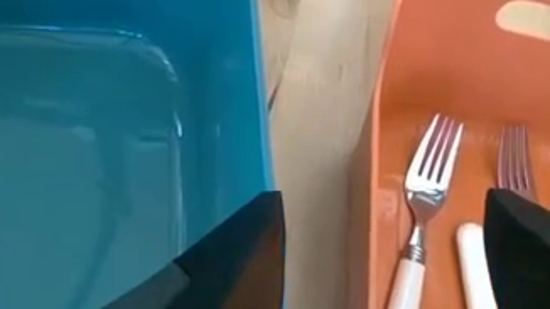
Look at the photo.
**Question:** Quick check: how far is the point at [336, 249] from the point at [425, 66], in cm? Digits only.
**Answer:** 10.5

**Question:** Tell me the distance from the viewpoint to the point at [417, 81]. Report lengths in cm. Digits only.
**Answer:** 29.2

**Question:** Give me the depth of the point at [545, 51]. Report lengths in cm. Digits only.
**Answer:** 27.0

**Question:** Are the camera and the point at [118, 189] separated by more than 67 centimetres? Answer yes or no.
**Answer:** no

**Question:** Checking: how far is the point at [188, 37] from my camera right now, in cm? Digits only.
**Answer:** 29.2

**Question:** From this vantage point, how far off is the point at [425, 66], in cm? Digits only.
**Answer:** 28.2

**Question:** the depth at the point at [336, 249], in cm? Digits only.
**Answer:** 28.0

**Question:** Depth estimate for the point at [150, 237], please. Report lengths in cm. Digits only.
**Answer:** 26.4

